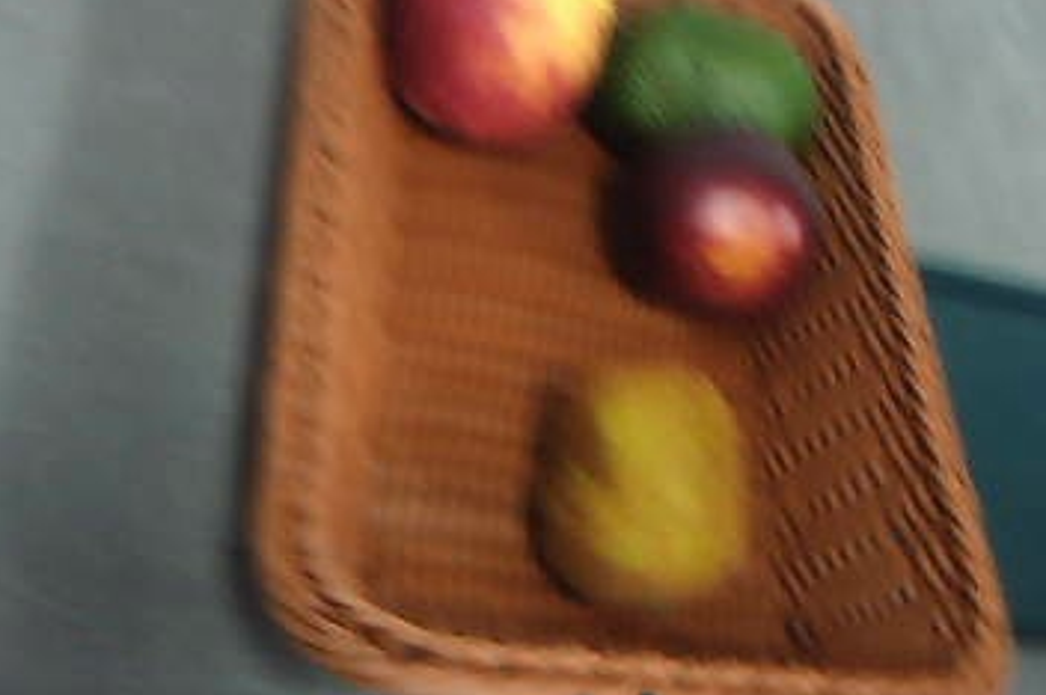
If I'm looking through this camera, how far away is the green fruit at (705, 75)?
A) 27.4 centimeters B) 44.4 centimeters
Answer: B)
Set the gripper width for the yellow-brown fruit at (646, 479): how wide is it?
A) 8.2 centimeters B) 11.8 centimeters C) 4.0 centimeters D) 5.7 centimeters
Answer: D)
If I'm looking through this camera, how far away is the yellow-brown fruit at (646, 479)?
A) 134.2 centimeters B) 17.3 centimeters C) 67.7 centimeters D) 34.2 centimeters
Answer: D)
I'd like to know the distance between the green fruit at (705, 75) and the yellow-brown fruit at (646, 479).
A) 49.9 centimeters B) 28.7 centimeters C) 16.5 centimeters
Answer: C)
